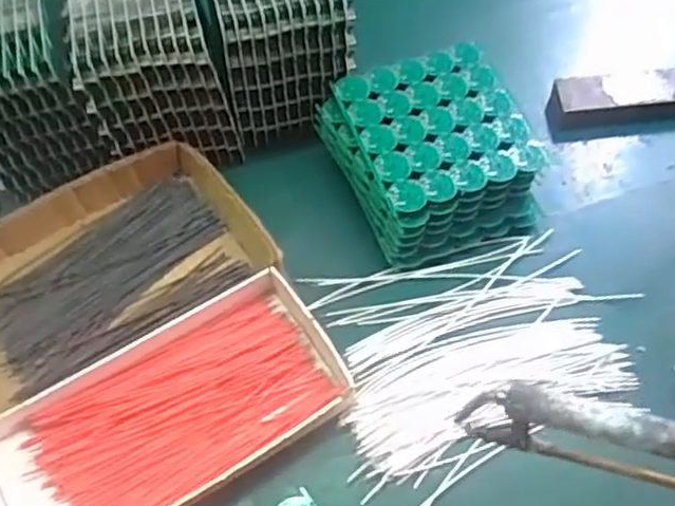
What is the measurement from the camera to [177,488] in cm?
36.4

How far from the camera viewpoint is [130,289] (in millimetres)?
427

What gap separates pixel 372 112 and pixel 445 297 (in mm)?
118

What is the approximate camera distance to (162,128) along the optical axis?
45.5cm

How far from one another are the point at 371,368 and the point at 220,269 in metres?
0.11

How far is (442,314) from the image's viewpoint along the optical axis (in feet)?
1.33

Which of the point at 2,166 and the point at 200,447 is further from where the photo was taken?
the point at 2,166

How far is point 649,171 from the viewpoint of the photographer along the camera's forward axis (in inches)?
17.92

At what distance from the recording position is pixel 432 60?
45.2 centimetres

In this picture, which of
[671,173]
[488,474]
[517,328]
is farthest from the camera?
[671,173]

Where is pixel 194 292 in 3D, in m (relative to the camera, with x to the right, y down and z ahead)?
(-0.084, 0.025, 0.426)

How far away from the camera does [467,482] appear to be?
35.5 cm

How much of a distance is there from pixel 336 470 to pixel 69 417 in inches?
5.84

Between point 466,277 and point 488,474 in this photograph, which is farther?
point 466,277

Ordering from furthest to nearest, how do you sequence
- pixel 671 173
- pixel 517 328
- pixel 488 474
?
1. pixel 671 173
2. pixel 517 328
3. pixel 488 474

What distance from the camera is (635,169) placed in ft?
1.50

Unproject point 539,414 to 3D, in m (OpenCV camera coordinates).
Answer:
(0.070, 0.057, 0.245)

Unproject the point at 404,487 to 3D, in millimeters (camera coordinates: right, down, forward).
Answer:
(34, 121, 359)

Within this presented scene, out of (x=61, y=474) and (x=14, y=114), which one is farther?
(x=14, y=114)

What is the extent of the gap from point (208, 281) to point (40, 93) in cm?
14.1

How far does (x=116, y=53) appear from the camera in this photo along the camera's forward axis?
16.34 inches

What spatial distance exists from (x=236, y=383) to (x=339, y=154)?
5.98 inches
